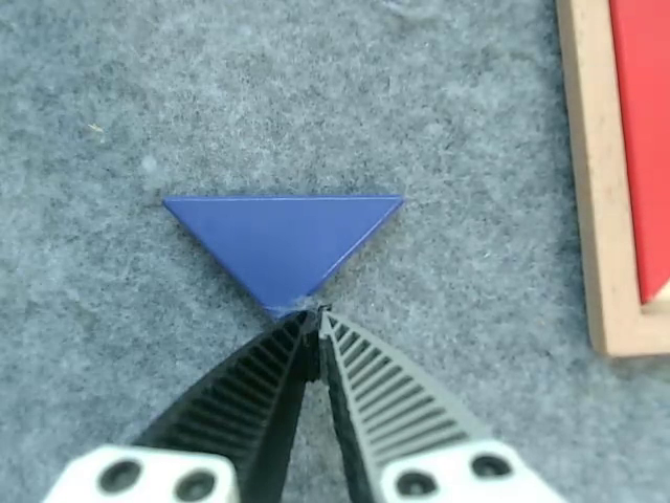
The surface at (475, 268) appears at a camera distance of 125 mm.
Of the surface at (54, 442) and the surface at (101, 465), the one with the larger depth is the surface at (54, 442).
In this image, the depth of the surface at (532, 91) is roughly 126 mm.
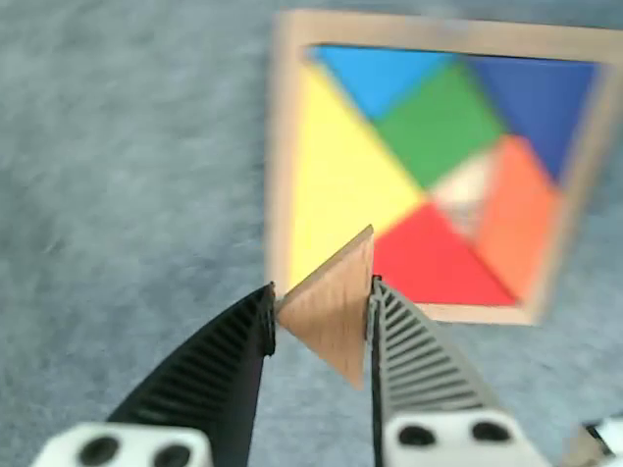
The surface at (240, 56) appears at a camera distance of 158 mm.
Of the surface at (566, 453) and the surface at (596, 182), the one with the larger depth is the surface at (566, 453).
In this image, the depth of the surface at (21, 359) is roughly 219 mm.
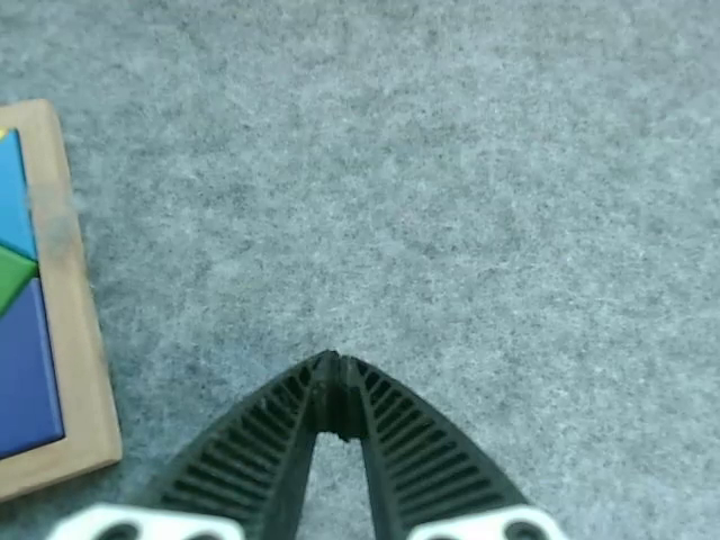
The surface at (199, 50) appears at a camera distance of 188 mm.
Of the surface at (17, 181) and the surface at (383, 385), the one with the larger depth is the surface at (17, 181).
In this image, the depth of the surface at (107, 24) is roughly 189 mm.
